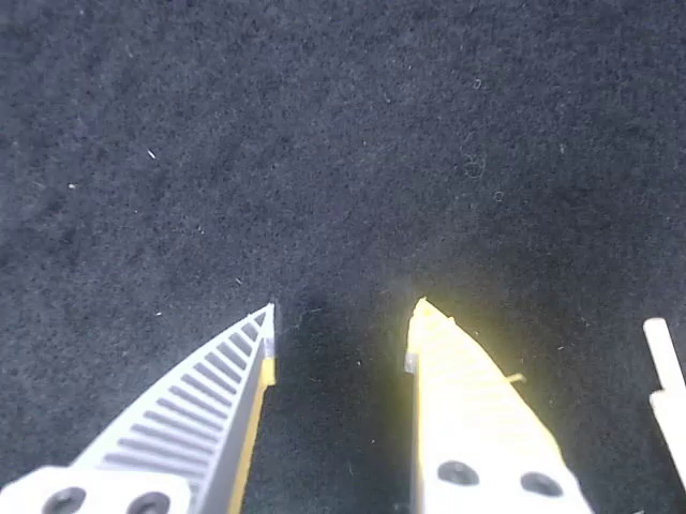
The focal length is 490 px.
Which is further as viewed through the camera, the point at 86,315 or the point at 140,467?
the point at 86,315

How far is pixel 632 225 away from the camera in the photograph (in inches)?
5.57

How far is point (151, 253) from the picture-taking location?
0.430 ft

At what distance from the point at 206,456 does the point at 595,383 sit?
11.6cm

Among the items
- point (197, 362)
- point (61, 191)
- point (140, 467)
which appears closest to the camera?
point (140, 467)

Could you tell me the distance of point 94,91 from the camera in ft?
0.42

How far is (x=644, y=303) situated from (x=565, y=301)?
0.96 inches

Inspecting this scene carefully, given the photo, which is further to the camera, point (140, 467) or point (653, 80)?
point (653, 80)

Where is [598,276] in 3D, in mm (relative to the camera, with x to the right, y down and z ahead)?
(77, 7, 141)

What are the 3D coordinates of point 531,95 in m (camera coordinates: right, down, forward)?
(0.056, -0.044, 0.138)

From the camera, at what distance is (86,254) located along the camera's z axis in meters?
0.13

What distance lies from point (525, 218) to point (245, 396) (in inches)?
3.62

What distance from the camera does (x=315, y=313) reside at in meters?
0.13

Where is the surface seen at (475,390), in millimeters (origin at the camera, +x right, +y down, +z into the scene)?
(28, 27, 95)

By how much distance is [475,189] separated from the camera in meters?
0.14

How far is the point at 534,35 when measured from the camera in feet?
0.45

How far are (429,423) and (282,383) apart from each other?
0.06 meters

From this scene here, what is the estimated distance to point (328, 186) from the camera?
13.4 centimetres

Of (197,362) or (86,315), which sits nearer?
(197,362)

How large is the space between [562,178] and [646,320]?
0.05 metres

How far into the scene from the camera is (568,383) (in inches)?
5.55

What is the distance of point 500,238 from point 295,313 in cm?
6.1

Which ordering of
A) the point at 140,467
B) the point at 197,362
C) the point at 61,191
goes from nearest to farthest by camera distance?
the point at 140,467
the point at 197,362
the point at 61,191
